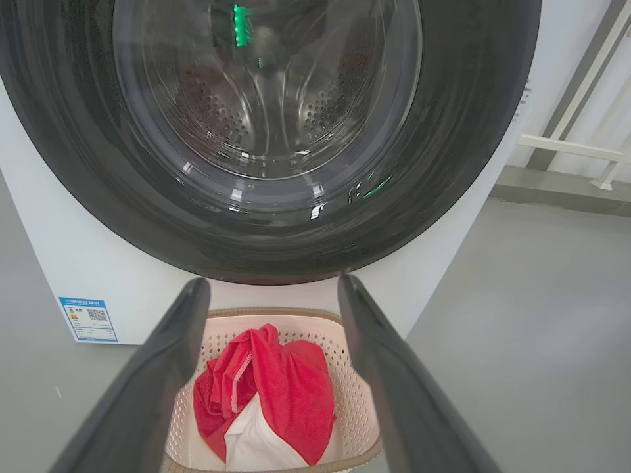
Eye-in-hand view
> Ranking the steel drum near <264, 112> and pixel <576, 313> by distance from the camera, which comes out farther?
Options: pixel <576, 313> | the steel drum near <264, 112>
pixel <576, 313>
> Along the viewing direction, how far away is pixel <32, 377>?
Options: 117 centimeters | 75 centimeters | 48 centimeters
48 centimeters
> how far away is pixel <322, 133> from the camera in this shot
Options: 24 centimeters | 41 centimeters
41 centimeters
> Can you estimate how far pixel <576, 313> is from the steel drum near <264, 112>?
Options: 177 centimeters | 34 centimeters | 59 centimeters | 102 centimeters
102 centimeters
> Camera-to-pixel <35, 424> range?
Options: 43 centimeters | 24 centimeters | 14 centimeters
43 centimeters
